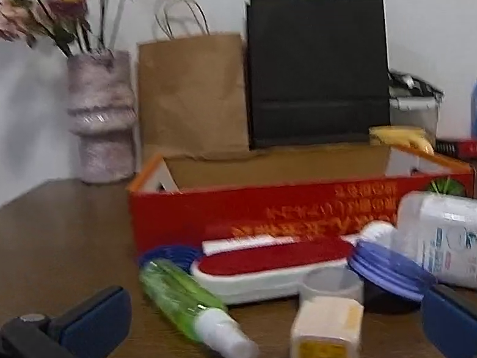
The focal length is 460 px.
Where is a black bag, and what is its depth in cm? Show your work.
Location: (315, 52)
Opposite edges: (247, 50), (385, 43)
Size in the image = sqrt((385 - 247)^2 + (50 - 43)^2) = 138 px
Physical size: about 25.6 cm
Depth = focal length * physical size / size in the image = 460 * 25.6 / 138 = 85.3 cm
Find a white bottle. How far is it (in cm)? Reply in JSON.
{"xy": [454, 237], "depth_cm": 32.3}
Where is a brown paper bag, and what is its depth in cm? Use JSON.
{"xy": [193, 77], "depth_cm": 83.5}
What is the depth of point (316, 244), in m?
0.37
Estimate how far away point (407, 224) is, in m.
0.35
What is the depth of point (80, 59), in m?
0.74
